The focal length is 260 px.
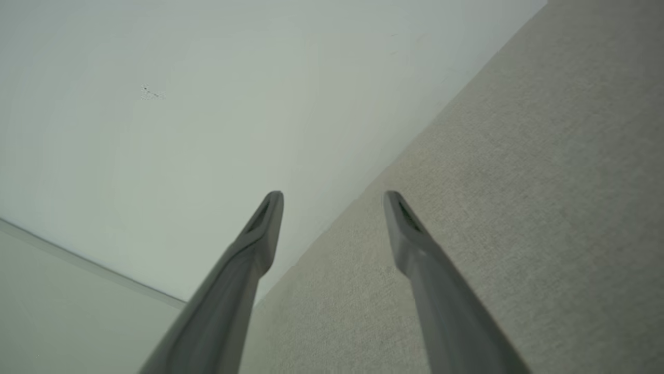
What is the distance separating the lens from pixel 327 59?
54.9cm

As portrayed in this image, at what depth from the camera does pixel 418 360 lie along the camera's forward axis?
20.5 cm

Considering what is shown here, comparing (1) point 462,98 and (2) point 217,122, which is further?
(2) point 217,122

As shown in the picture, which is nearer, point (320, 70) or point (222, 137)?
point (320, 70)

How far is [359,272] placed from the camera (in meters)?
0.34

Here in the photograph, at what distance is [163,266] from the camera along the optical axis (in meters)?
0.91

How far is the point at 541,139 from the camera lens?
0.731 ft

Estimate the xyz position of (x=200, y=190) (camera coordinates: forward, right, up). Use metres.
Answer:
(0.736, -0.383, -0.020)

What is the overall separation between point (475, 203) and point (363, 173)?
0.45 m

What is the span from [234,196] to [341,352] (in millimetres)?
568

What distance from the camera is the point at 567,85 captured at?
0.756 feet

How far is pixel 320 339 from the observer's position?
327 millimetres

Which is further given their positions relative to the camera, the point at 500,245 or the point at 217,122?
the point at 217,122

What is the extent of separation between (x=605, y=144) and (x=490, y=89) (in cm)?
18.5

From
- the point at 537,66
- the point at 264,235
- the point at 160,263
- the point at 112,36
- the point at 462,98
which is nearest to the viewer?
the point at 264,235

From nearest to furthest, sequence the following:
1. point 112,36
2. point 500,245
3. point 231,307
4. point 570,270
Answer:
point 231,307
point 570,270
point 500,245
point 112,36

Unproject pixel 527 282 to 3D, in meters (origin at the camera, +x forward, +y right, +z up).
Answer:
(0.172, 0.138, -0.069)

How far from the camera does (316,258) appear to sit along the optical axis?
0.49 metres

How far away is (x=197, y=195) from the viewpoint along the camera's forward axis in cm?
74.4

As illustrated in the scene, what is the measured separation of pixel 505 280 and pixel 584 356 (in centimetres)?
6.1

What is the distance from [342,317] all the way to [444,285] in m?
0.28

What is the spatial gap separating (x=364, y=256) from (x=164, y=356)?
1.032 feet

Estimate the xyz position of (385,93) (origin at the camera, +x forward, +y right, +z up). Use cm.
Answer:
(57.9, 12.6, 20.8)
